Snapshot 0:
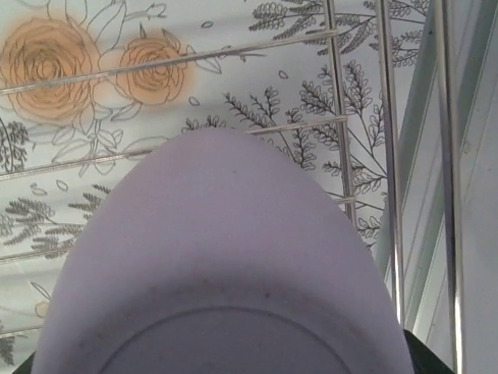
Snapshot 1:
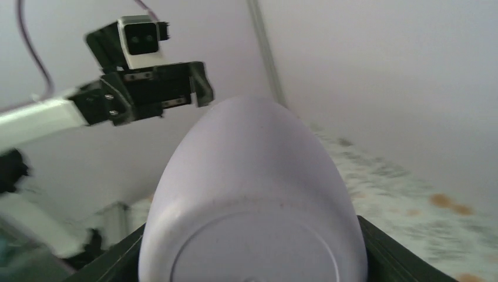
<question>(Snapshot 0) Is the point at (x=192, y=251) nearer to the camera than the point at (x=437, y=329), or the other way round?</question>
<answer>The point at (x=192, y=251)</answer>
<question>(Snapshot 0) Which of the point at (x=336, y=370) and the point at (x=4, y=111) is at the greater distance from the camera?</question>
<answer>The point at (x=4, y=111)</answer>
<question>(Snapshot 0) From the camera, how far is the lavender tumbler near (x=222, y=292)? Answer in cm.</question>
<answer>6.1 cm</answer>
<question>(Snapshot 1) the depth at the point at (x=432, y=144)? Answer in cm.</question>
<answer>54.0 cm</answer>
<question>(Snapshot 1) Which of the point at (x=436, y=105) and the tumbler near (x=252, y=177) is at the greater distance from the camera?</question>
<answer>The point at (x=436, y=105)</answer>
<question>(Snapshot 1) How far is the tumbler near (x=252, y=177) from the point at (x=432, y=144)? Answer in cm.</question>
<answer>62.1 cm</answer>
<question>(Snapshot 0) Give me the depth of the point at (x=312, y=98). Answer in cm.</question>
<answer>18.3 cm</answer>
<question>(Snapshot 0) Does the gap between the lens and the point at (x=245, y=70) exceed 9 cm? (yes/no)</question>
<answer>Yes</answer>
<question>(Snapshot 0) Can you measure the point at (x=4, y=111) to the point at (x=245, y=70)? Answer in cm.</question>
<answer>9.9 cm</answer>
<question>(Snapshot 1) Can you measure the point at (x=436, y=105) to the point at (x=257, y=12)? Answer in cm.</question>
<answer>62.6 cm</answer>
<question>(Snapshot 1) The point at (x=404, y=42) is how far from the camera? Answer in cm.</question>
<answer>48.0 cm</answer>
